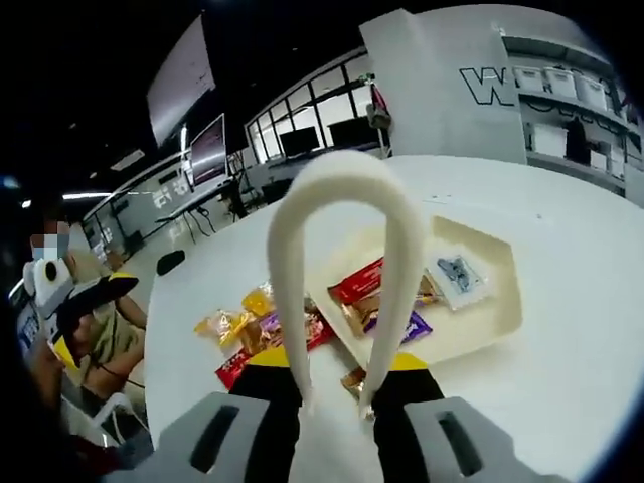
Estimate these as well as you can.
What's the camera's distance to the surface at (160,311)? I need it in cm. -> That's 28.0 centimeters.
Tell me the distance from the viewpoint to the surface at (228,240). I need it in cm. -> 48.3 centimeters from the camera.
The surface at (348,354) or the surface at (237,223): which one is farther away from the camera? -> The surface at (237,223), I'd say.
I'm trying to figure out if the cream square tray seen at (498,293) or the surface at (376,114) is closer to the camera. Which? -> The cream square tray seen at (498,293), I think.
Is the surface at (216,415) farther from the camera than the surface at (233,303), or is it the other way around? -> The surface at (233,303) sits farther back.
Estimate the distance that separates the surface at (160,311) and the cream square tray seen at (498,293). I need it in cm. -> About 49.6 centimeters.
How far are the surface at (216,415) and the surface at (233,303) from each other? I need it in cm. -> Roughly 24.1 centimeters in a straight line.
